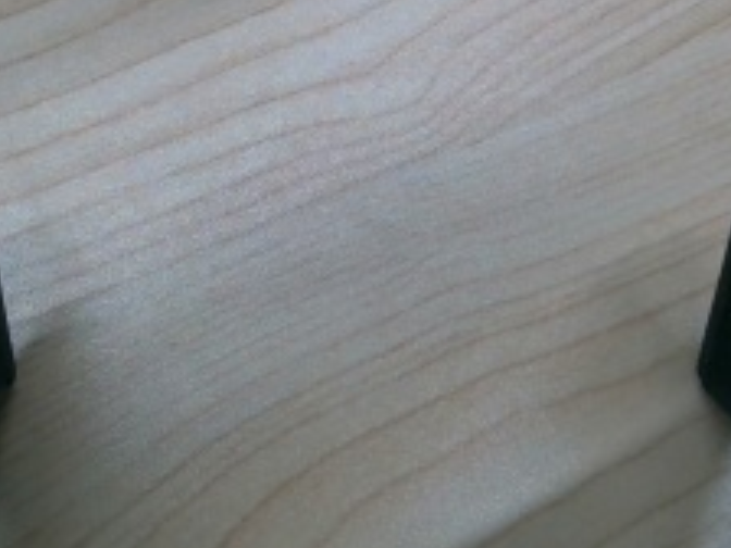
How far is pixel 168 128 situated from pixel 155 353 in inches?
1.42

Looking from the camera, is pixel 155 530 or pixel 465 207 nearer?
pixel 155 530

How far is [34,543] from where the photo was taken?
0.280 feet

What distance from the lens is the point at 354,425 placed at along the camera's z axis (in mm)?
94

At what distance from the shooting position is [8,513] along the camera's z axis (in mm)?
86

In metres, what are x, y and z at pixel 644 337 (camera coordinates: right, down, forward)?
(0.039, 0.009, 0.102)

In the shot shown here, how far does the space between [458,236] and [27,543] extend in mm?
71

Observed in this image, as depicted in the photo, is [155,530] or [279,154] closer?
[155,530]

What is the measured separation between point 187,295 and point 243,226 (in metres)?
0.013

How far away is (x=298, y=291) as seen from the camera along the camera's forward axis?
0.100m

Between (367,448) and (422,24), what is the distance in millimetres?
70

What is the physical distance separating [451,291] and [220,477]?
0.134 feet

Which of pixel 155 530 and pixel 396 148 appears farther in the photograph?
pixel 396 148

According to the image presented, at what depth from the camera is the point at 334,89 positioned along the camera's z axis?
0.113 metres

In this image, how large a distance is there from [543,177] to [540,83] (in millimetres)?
18

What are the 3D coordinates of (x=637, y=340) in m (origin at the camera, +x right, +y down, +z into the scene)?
(0.038, 0.009, 0.102)

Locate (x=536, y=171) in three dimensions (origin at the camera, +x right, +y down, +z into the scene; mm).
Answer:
(26, -16, 111)

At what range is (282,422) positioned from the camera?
9.4cm

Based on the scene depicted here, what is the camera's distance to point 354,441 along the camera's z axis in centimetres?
9.4

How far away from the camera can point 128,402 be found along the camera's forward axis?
0.093 m

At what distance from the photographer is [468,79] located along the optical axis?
0.116 meters
